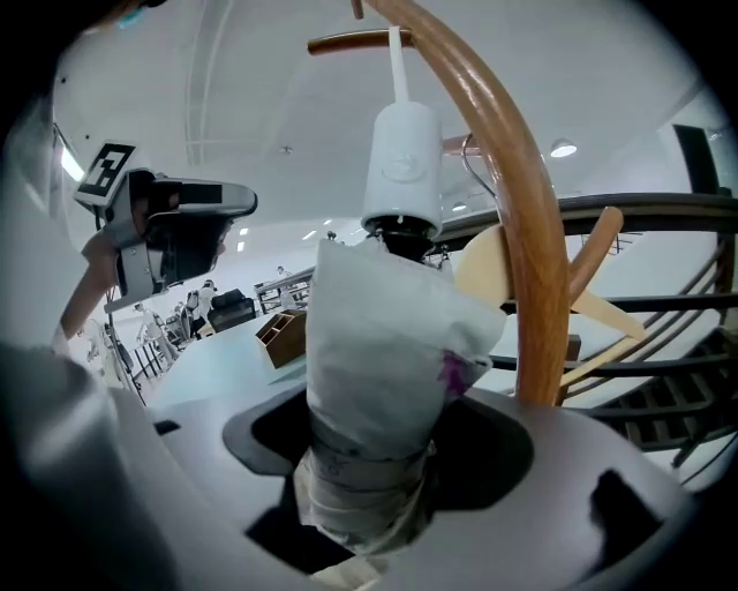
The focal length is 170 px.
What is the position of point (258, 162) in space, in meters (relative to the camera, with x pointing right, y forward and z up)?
(-2.036, 2.368, 2.407)

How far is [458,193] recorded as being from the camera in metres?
5.21

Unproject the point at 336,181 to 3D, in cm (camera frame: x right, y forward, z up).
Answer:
(-81.9, 359.0, 263.3)

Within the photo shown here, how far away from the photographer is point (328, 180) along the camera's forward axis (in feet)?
11.36

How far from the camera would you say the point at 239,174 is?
231.5 centimetres

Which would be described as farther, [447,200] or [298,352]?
[447,200]

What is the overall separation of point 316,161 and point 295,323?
3.84 meters

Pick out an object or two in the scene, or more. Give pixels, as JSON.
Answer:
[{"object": "coat rack", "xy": [512, 195]}, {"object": "white handle", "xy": [404, 161]}, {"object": "thin white cord", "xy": [397, 65]}, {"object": "short wooden peg", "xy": [353, 43]}, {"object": "folded white umbrella", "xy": [379, 345]}]

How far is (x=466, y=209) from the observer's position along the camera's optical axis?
5.33 m

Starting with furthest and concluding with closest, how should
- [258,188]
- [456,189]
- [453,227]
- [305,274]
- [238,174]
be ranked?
1. [456,189]
2. [258,188]
3. [238,174]
4. [305,274]
5. [453,227]

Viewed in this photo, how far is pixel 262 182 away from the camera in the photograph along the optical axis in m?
2.68

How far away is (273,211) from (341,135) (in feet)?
6.76

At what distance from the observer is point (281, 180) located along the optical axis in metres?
2.88

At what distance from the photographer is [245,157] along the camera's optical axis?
7.057 ft

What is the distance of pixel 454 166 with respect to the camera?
4046 millimetres

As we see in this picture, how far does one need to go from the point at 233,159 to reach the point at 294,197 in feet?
4.78

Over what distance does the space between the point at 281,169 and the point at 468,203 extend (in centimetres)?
565.5

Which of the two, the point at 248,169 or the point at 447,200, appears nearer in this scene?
the point at 248,169
